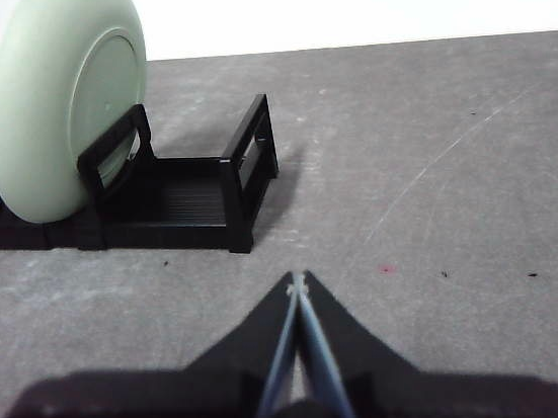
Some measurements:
How much distance lies between pixel (549, 242) and pixel (53, 60), point to point?
(A) 169 millimeters
(B) 338 millimeters
(C) 674 millimeters
(B) 338 millimeters
How much distance lies between pixel (103, 331) and pixel (532, 290), point to point?
(A) 134 millimeters
(B) 68 millimeters
(C) 34 millimeters
(D) 265 millimeters
(D) 265 millimeters
How much distance lies between pixel (149, 97) and pixel (7, 249), point to point?
(A) 327 millimeters
(B) 670 millimeters
(A) 327 millimeters
What is the depth separation between pixel (532, 290) and pixel (194, 42), the farther of the two?
(A) 514 millimeters
(B) 271 millimeters
(A) 514 millimeters
Which one is more in the foreground, pixel (149, 97) or pixel (7, 249)?
(A) pixel (7, 249)
(B) pixel (149, 97)
(A) pixel (7, 249)
does pixel (53, 60) exceed 700 millimeters in distance from the camera
(A) No
(B) Yes
(A) No
In this picture, how far from the camera is pixel (103, 331)?
(A) 616 millimeters
(B) 296 millimeters
(B) 296 millimeters
Depth estimate for pixel (549, 242), please.
(A) 429 millimeters
(B) 857 millimeters
(C) 606 millimeters
(D) 303 millimeters
(D) 303 millimeters
